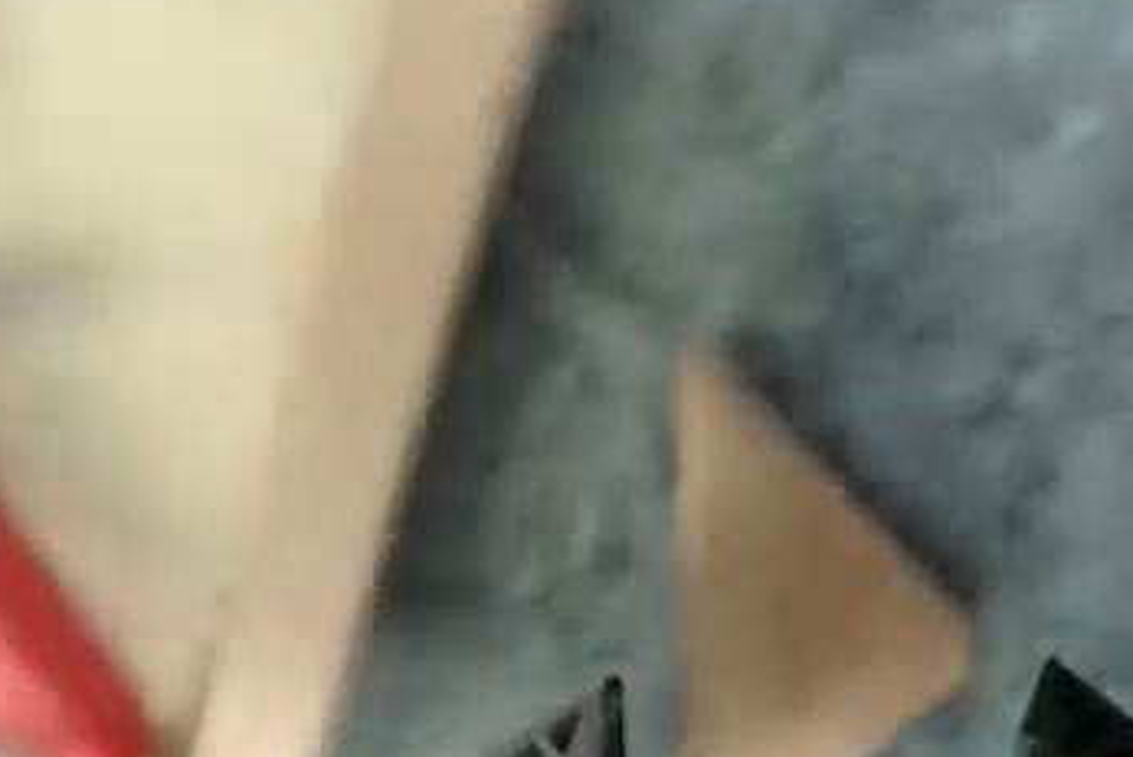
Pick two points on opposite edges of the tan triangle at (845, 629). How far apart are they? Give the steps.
Physical size ≈ 2.3 cm
Edges: (682, 627), (967, 631)
Apparent size = sqrt((967 - 682)^2 + (631 - 627)^2) = 285 px
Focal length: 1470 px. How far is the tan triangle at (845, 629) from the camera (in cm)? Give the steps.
Distance from the camera = focal length * physical size / apparent size = 1470 * 2.3 / 285 = 11.9 cm
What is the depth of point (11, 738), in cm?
12.2
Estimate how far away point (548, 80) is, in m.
0.111
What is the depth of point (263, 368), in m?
0.119
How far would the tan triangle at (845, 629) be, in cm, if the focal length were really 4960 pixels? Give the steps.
Distance from the camera = focal length * physical size / apparent size = 4960 * 2.3 / 285 = 40.0 cm
